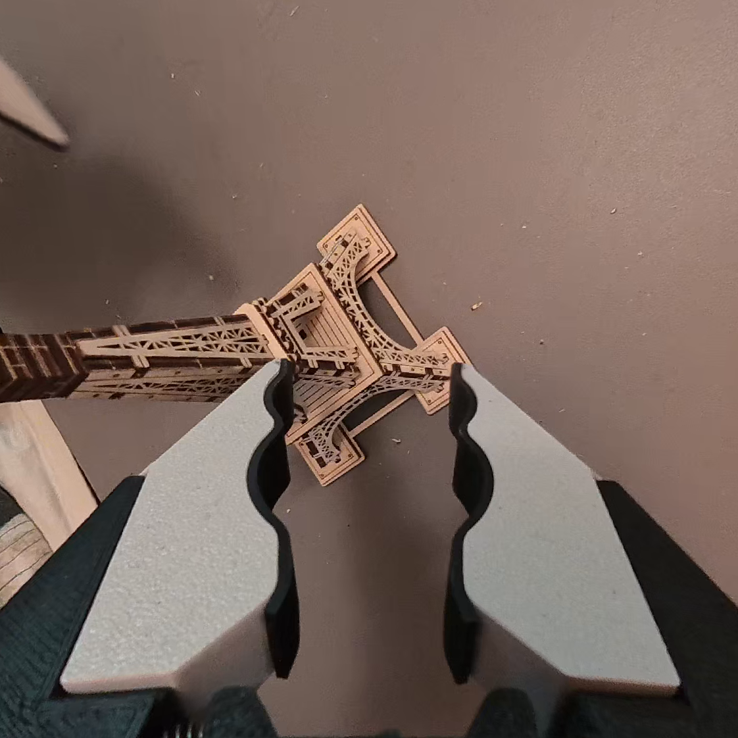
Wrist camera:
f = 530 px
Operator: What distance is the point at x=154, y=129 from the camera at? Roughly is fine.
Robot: 26 cm
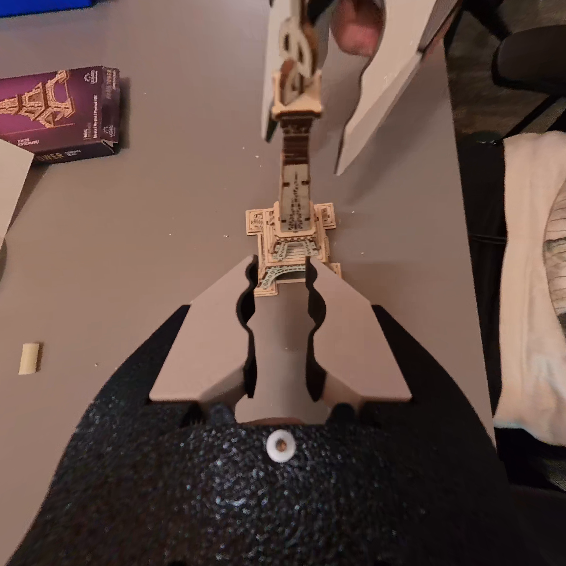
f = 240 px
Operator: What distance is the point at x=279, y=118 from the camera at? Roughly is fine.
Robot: 8 cm
